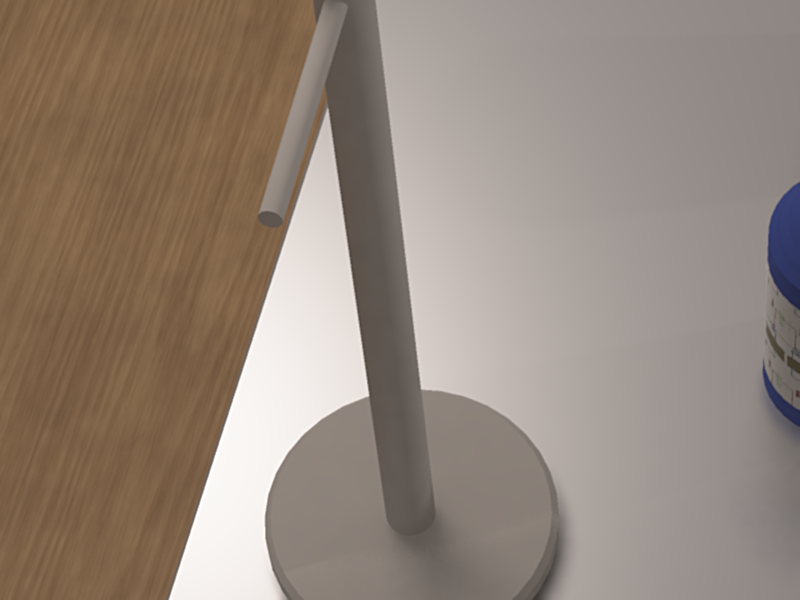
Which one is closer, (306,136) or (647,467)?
(306,136)

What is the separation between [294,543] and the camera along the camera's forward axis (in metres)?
1.567

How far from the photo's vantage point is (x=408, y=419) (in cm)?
148.2

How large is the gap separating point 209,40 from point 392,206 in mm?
1267

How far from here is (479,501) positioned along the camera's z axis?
1.572 meters

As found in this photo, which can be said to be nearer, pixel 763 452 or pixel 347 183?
pixel 347 183

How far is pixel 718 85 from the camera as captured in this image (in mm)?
1697

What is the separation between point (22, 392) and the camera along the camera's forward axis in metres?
2.457

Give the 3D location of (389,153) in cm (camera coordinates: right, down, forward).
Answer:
(-0.4, -5.4, 132.5)

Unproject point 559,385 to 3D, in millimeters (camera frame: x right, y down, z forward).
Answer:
(72, 38, 1616)

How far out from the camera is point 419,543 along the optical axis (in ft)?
5.128

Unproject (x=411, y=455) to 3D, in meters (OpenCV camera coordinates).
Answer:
(0.005, 0.065, 1.507)

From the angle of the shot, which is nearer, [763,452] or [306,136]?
[306,136]

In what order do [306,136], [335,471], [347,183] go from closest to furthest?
[306,136], [347,183], [335,471]

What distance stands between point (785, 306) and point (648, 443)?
0.108 m

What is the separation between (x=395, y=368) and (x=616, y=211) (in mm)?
250

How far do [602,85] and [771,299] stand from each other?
200mm

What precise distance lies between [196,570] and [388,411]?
0.153 meters

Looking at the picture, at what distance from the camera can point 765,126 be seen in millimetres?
1683

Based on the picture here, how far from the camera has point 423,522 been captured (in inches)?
61.38

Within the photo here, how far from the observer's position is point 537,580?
155.3 cm

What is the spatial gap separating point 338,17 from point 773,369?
0.416 metres

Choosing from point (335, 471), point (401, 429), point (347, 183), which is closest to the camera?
point (347, 183)
